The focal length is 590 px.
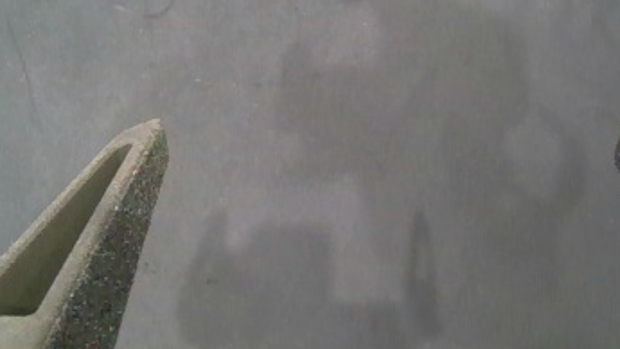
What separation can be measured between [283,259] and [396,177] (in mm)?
73

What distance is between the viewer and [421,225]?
0.31m

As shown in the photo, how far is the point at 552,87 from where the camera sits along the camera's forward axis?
0.32 metres

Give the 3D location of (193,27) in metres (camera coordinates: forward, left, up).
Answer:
(0.308, 0.061, 0.077)

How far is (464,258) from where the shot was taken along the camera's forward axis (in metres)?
0.31

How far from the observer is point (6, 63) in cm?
30.2

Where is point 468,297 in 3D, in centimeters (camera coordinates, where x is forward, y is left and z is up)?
(30.6, -8.4, -6.5)

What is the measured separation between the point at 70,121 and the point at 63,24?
51 mm

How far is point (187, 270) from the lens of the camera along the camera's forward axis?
0.30 metres

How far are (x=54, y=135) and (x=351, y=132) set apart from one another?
0.15m

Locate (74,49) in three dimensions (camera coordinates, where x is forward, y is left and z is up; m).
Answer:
(0.305, 0.121, 0.064)

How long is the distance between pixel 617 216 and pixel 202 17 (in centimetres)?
25.0

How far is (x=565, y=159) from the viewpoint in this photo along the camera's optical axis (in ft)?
1.03

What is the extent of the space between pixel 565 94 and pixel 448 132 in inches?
2.78

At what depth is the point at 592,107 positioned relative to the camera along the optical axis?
0.32m

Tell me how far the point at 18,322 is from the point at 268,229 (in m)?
0.23

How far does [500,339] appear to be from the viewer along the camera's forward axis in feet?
1.00

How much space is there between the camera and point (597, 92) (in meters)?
0.32
